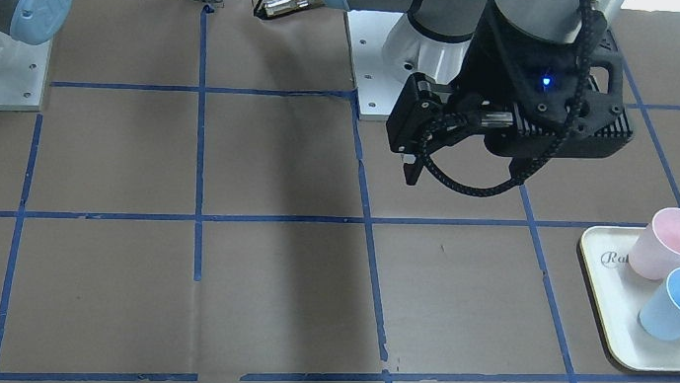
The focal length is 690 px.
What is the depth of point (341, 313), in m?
0.91
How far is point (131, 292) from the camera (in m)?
0.91
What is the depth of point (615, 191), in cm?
103.1
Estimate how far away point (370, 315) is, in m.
0.91
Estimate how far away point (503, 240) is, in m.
0.98
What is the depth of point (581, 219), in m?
1.00
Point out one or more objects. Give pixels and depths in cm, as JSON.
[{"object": "pink cup on tray", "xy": [674, 235], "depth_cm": 93.6}]
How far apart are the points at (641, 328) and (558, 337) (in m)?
0.11
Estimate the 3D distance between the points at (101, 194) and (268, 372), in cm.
35.7
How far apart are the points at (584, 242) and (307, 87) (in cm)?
47.5
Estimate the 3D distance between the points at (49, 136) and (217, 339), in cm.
41.9
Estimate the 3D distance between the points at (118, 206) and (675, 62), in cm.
96.8
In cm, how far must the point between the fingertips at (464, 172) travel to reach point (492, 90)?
12.5
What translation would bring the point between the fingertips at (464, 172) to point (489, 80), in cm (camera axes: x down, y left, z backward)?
-4.3, 2.1, 12.0
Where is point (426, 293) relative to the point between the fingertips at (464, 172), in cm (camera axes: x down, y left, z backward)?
11.2, -5.8, -35.2
